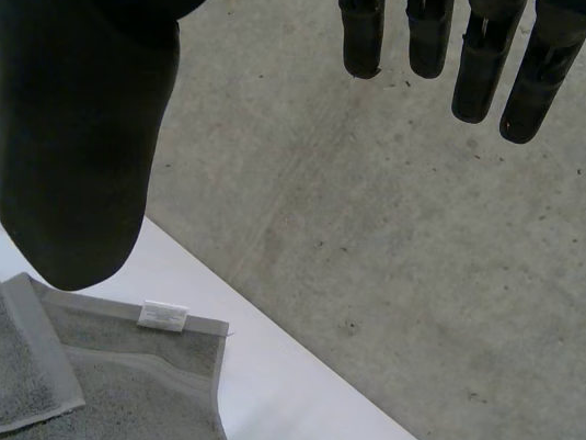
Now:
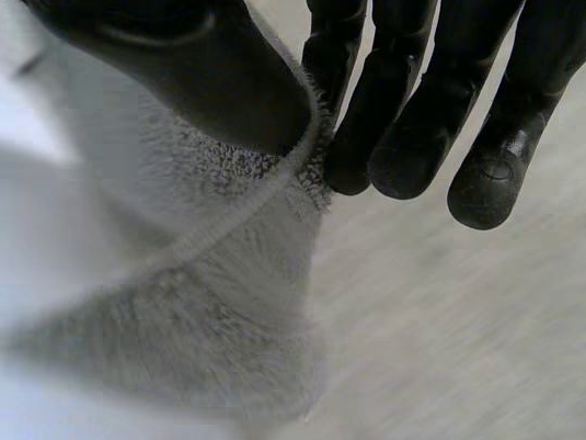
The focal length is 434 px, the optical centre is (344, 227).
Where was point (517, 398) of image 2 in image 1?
[576, 252]
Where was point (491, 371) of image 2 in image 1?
[546, 236]
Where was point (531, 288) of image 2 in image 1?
[563, 151]
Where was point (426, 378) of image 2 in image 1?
[490, 261]
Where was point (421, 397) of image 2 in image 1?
[490, 279]
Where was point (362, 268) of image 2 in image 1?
[402, 183]
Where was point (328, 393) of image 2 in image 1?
[405, 303]
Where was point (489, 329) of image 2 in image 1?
[534, 200]
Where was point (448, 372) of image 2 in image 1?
[508, 249]
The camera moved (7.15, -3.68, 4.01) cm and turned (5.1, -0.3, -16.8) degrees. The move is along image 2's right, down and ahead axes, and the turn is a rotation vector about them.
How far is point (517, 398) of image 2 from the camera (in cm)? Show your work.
In image 1: (576, 252)
Lens distortion: small
With the camera's turn undone = (576, 252) rotated by (-5.1, 0.3, 16.8) degrees = (560, 359)
Shift in x = 560 - 517 = 43 px
Pixels from centre = 560 - 344 = 216 px
Depth = (focal length * move right - pixels from centre * move ahead) / shift = (434 * 7.15 - 216 * 4.01) / 43 = (3103.1 - 866.16) / 43 = 2236.94 / 43 = 52.0 cm
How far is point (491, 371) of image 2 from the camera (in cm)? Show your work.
In image 1: (546, 236)
Lens distortion: small
With the camera's turn undone = (546, 236) rotated by (-5.1, 0.3, 16.8) degrees = (534, 334)
Shift in x = 534 - 491 = 43 px
Pixels from centre = 534 - 344 = 190 px
Depth = (focal length * move right - pixels from centre * move ahead) / shift = (434 * 7.15 - 190 * 4.01) / 43 = (3103.1 - 761.9) / 43 = 2341.2 / 43 = 54.4 cm
